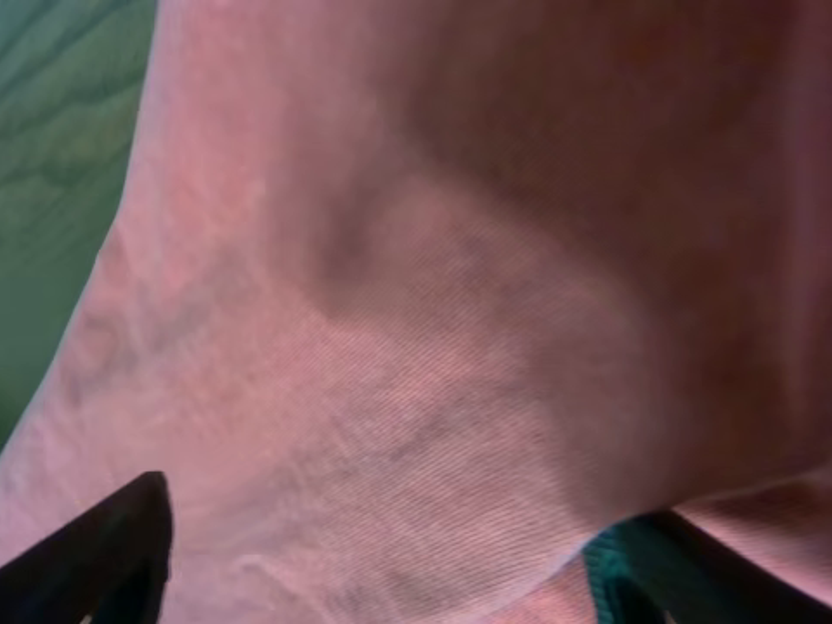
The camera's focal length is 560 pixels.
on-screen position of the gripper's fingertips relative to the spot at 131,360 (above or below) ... below
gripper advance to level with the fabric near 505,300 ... 2.0 centimetres
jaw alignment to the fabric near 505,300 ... right by 2.4 centimetres; up by 3.1 centimetres
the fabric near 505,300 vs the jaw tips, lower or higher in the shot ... higher
